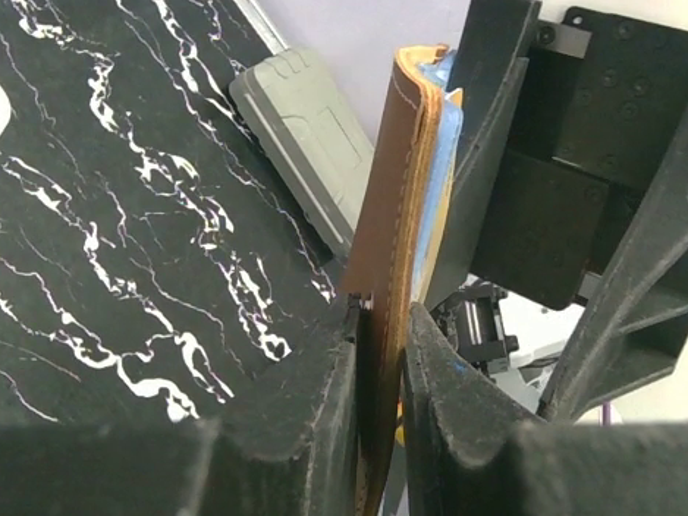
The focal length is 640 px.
Prompt: Which sits in front relative to the camera, point (385, 348) or point (175, 251)? Reply in plain English.
Response: In the depth comparison of point (385, 348) and point (175, 251), the closer one is point (385, 348).

Prompt: How much distance lies between point (68, 364) and point (385, 348), point to point in centimeters? Reply in plain English.
Response: The Euclidean distance from point (68, 364) to point (385, 348) measures 33.5 cm.

Prompt: Estimate depth: point (213, 179). (in centimeters) Reply in plain English.
Response: From the viewpoint of this photo, point (213, 179) is 54.9 cm away.

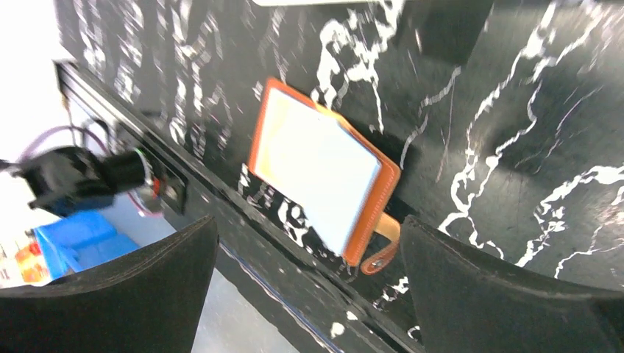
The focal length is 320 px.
Prompt: Which sits in front relative to the camera, point (297, 50) or point (205, 207)? Reply in plain English.
Response: In the depth comparison of point (297, 50) and point (205, 207), the closer one is point (297, 50).

Prompt: How much distance lies between point (297, 50) and point (50, 186), point to point in centimeters? Reply in plain English.
Response: The Euclidean distance from point (297, 50) to point (50, 186) measures 34.5 cm.

Prompt: Estimate depth: point (180, 97). (in centimeters) Reply in plain English.
Response: From the viewpoint of this photo, point (180, 97) is 39.9 cm away.

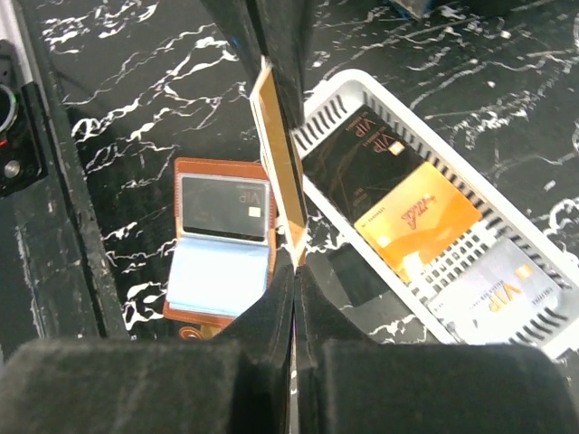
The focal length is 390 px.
Prompt: Which sits in front relative to the camera, point (252, 24) or point (238, 312)? Reply in plain English.
Response: In the depth comparison of point (252, 24) and point (238, 312), the closer one is point (252, 24).

Prompt: How much distance lies between point (252, 24) and point (436, 240), point to point in centimeters? Reply in plain English.
Response: The Euclidean distance from point (252, 24) to point (436, 240) measures 24.2 cm.

Prompt: Estimate depth: point (339, 322). (in centimeters) Reply in plain English.
Response: From the viewpoint of this photo, point (339, 322) is 8.9 cm away.

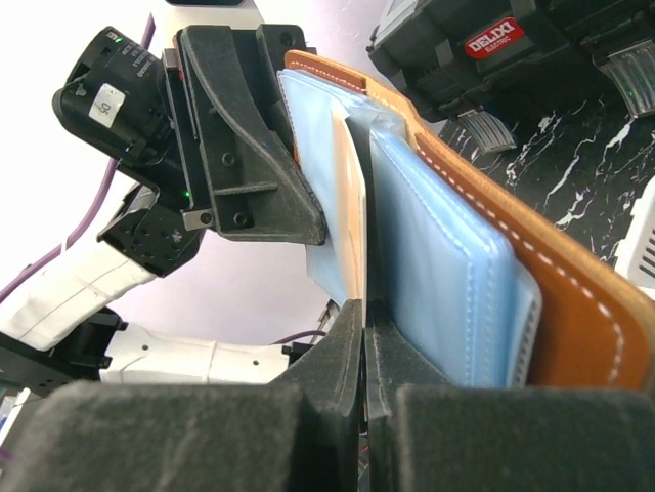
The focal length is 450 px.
Prompt: Which sits in front relative to the camera, point (25, 37) or point (13, 294)? Reply in plain English.
Response: In the depth comparison of point (25, 37) and point (13, 294), the closer one is point (13, 294).

Prompt: How much distance lies between point (13, 294) and point (444, 165), point to point in centimeters? Reply in plain English.
Response: The Euclidean distance from point (13, 294) to point (444, 165) measures 45.9 cm.

Prompt: Estimate depth: point (67, 257). (in centimeters) Reply in plain English.
Response: From the viewpoint of this photo, point (67, 257) is 39.2 cm away.

